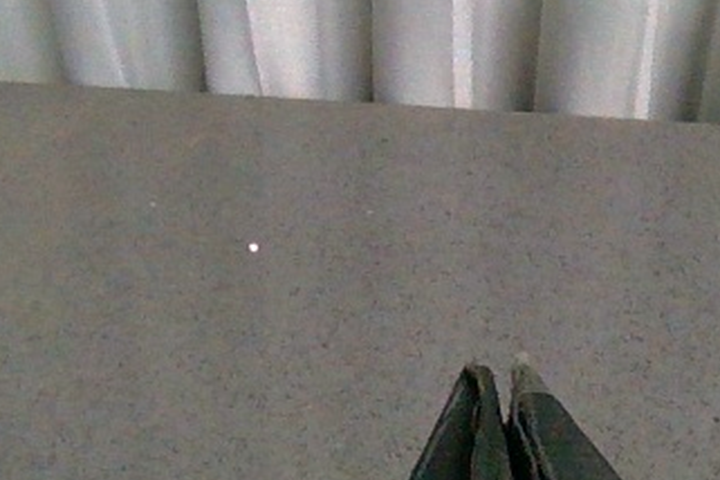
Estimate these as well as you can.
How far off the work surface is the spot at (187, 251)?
Approx. 0.0 cm.
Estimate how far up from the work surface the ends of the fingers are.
Approx. 23.5 cm.
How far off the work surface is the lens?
Approx. 30.5 cm.
